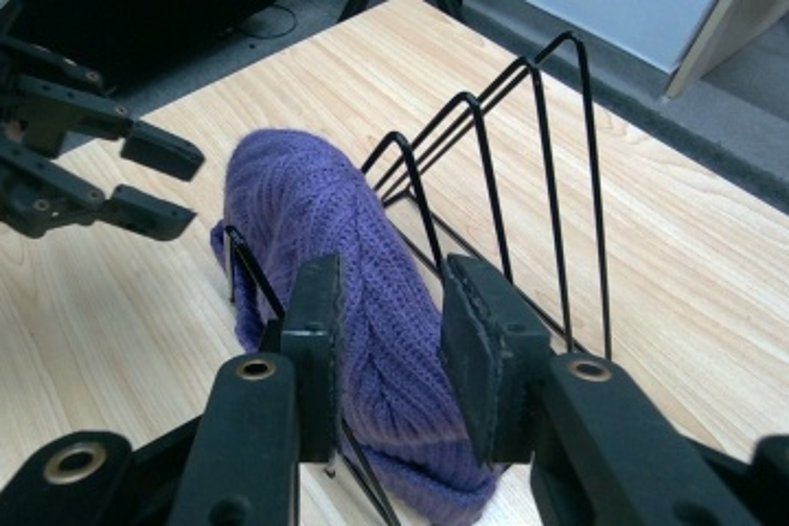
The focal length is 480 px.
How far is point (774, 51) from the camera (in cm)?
131.9
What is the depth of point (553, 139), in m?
0.398
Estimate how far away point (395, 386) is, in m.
0.141
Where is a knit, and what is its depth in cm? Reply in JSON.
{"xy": [303, 207], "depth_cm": 14.4}
